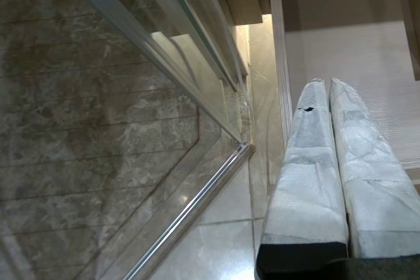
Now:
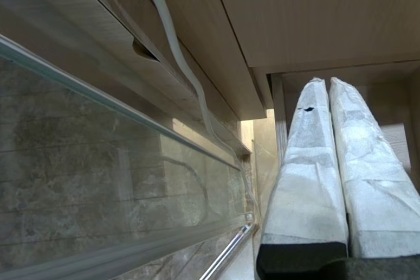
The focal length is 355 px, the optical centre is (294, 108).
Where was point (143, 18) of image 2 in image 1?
out of view
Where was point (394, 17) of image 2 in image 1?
out of view
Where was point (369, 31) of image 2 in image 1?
out of view
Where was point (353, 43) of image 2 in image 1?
out of view
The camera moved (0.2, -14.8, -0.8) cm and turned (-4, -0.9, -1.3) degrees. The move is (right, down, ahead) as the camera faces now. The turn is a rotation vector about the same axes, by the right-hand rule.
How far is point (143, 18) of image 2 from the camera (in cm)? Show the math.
Match in image 1: out of view, so can't triangulate
Depth by eye ≈ 18.2 cm
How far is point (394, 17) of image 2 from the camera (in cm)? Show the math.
Match in image 1: out of view, so can't triangulate
Depth by eye ≈ 23.7 cm
